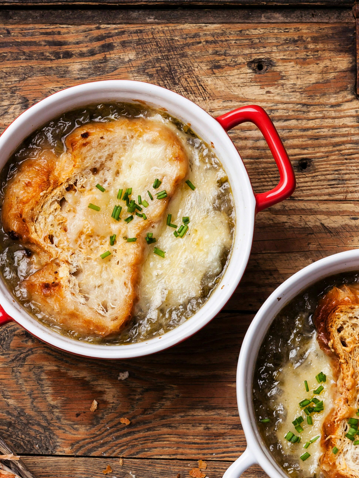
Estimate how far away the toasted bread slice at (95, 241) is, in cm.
73.0
